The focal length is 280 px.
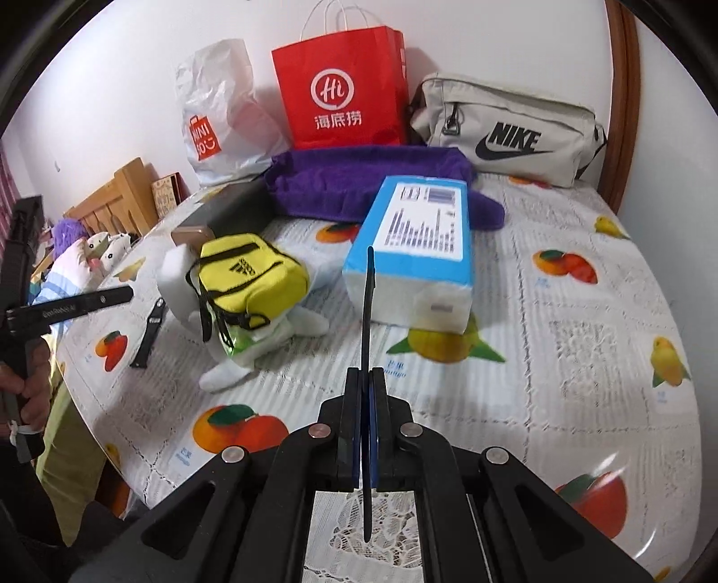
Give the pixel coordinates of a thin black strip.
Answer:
(368, 305)

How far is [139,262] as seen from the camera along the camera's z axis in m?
0.36

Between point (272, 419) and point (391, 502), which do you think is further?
point (272, 419)

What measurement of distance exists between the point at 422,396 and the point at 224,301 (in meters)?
0.14

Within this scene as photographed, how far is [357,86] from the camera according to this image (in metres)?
0.38

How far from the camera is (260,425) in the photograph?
0.559 ft

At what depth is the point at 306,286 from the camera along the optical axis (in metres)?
0.18

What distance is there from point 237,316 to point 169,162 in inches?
37.74

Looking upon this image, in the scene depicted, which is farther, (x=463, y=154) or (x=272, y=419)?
(x=463, y=154)

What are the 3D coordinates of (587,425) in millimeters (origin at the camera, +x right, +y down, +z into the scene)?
(156, 85, 133)

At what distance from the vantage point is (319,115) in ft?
1.43

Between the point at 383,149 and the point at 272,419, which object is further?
the point at 383,149

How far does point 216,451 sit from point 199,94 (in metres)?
0.60

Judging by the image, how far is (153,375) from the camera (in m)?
0.20

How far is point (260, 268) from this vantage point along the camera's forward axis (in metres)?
0.20

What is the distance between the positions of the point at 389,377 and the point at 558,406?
4.92 inches

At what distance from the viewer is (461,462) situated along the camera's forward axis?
0.225 feet

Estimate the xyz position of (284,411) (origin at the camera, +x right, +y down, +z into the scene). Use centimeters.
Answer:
(-5.6, 7.5, 17.7)
